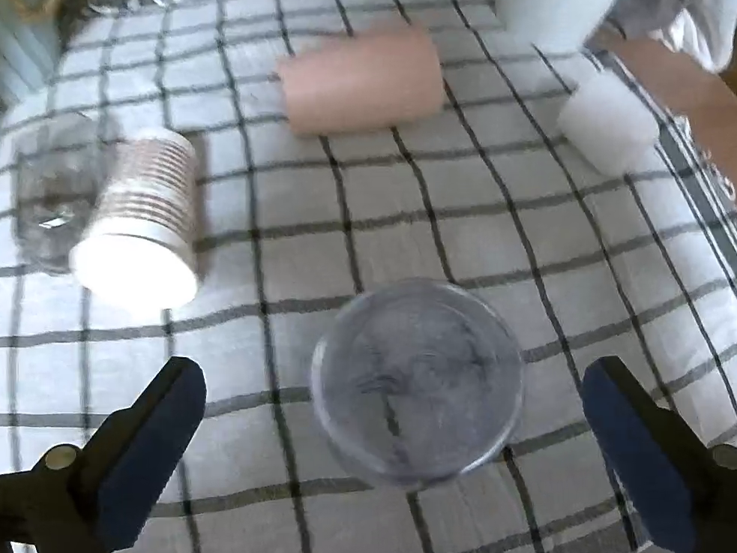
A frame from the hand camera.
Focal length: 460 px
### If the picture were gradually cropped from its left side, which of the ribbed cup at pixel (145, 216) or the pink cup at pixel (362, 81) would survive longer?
the pink cup

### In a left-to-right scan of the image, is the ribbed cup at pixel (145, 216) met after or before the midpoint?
before

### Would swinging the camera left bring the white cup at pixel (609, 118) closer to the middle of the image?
no

